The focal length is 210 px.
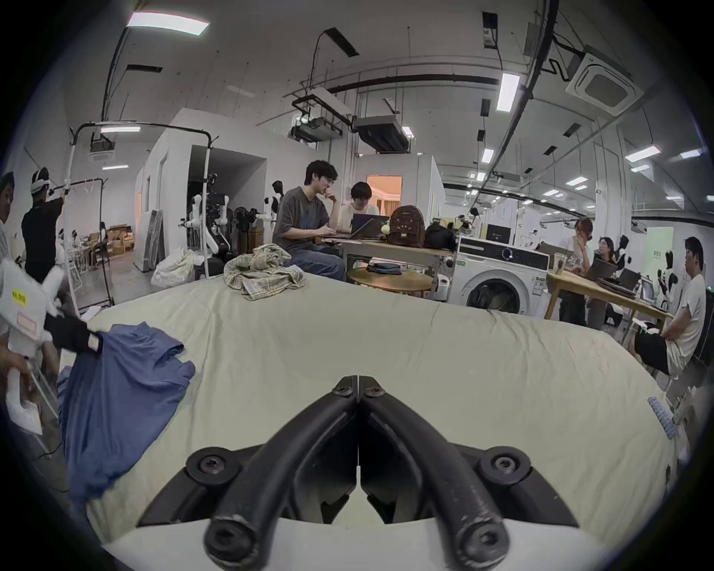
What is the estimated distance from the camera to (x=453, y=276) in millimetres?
1168

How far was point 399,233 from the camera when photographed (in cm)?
129.3

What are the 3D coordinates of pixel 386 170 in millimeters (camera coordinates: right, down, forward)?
(892, -3454, 5725)

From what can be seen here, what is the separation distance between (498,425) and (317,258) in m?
1.41

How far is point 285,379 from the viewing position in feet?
1.15

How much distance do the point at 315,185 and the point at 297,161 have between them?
449.0 centimetres

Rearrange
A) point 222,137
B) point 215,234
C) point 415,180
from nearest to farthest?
point 215,234 < point 222,137 < point 415,180

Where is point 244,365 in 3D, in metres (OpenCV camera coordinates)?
(-0.225, 0.159, 0.364)

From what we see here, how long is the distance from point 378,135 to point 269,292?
537.7 cm

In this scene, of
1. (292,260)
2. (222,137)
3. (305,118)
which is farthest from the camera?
(305,118)

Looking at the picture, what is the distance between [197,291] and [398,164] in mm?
6327

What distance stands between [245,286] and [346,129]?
20.793 ft

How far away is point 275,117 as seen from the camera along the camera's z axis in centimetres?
454.1

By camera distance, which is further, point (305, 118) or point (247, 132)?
point (305, 118)

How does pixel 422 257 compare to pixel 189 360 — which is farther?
pixel 422 257

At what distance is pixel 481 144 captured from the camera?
17.997ft

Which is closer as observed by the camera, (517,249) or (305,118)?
(517,249)

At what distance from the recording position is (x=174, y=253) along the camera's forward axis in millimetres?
2577

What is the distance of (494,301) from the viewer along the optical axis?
1142 mm

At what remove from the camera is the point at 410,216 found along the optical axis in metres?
1.27

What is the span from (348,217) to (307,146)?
188.14 inches

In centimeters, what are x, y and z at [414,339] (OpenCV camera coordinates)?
(15.0, 14.2, 52.7)

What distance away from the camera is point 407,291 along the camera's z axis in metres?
1.45
